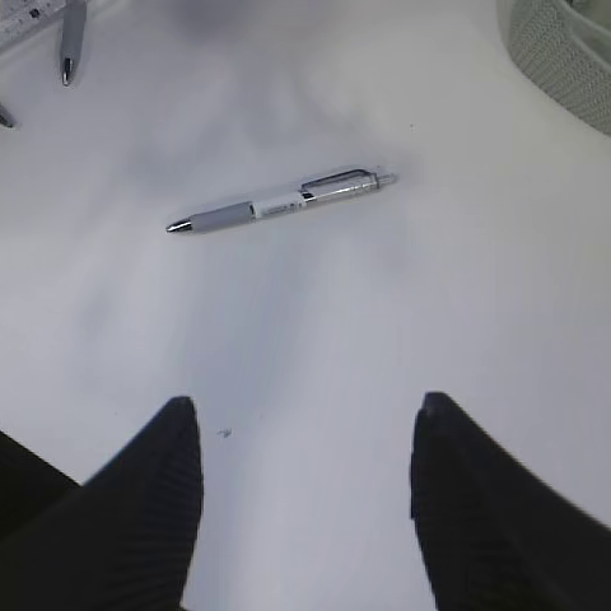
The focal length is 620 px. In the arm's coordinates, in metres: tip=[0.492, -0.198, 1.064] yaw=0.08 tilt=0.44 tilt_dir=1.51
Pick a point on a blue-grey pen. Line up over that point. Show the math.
Blue-grey pen: pixel (69, 64)
Going straight down, the gripper lands at: (269, 324)
Gap right in the picture ≈ -0.123 m
Gap up in the picture ≈ 0.164 m
Picture right, in the arm's axes = (cos(yaw), sin(yaw)) = (cos(0.08), sin(0.08)) = (0.997, 0.080)
Picture up, in the arm's axes = (-sin(yaw), cos(yaw)) = (-0.080, 0.997)
Move = gap right × picture right + gap up × picture up = -0.123 × (0.997, 0.080) + 0.164 × (-0.080, 0.997) = (-0.136, 0.154) m
New position = tip + move = (0.492, -0.198) + (-0.136, 0.154) = (0.356, -0.044) m
Length of the move = √((-0.136)² + 0.154²) = 0.205 m
Already lined up (within 0.02 m)? 0.205 ≥ 0.02, so no
